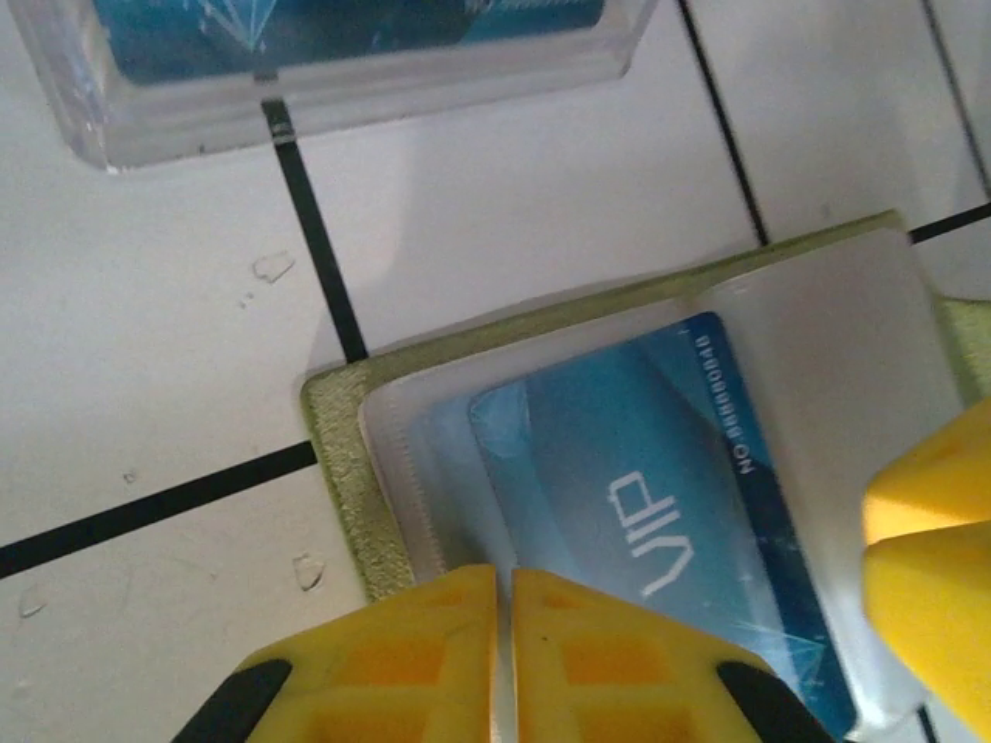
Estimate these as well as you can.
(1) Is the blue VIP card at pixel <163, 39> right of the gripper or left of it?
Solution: From what I can see, left.
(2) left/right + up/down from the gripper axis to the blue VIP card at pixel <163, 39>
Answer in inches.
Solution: It's 1.8 in left and 3.0 in up.
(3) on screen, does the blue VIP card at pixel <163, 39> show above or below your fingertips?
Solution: The blue VIP card at pixel <163, 39> appears above the fingertips in the image.
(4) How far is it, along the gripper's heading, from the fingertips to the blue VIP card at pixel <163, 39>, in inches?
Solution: Approximately 1.0 in.
